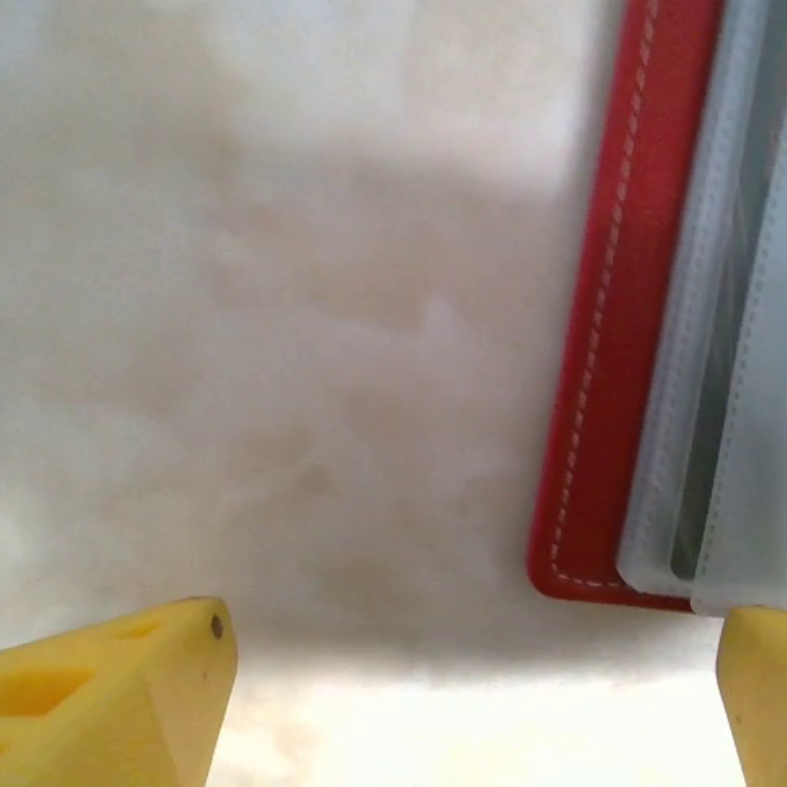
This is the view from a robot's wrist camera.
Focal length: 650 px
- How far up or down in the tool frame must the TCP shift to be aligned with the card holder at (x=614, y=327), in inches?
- Go 1.6 in up.
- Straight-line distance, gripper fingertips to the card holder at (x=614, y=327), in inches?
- Estimated at 1.9 in.
